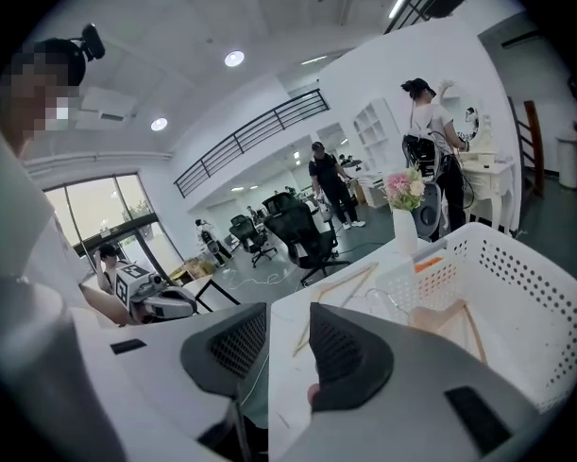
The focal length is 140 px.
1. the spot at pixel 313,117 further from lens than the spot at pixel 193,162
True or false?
False
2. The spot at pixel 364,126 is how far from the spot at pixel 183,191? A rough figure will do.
20ft
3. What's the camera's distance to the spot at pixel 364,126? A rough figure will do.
7ft
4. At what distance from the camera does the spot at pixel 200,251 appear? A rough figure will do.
15ft
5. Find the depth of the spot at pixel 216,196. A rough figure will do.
17ft
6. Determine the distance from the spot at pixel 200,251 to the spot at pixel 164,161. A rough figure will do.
13ft
